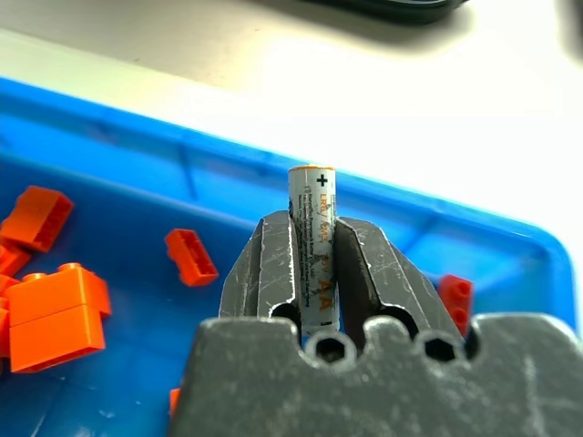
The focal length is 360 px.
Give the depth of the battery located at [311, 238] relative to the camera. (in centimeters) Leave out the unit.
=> 9.2
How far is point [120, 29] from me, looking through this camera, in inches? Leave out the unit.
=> 10.9
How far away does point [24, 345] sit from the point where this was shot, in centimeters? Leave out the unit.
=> 14.5
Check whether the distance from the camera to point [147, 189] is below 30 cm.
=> yes
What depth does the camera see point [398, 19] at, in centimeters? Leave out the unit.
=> 29.3
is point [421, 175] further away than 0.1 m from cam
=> yes
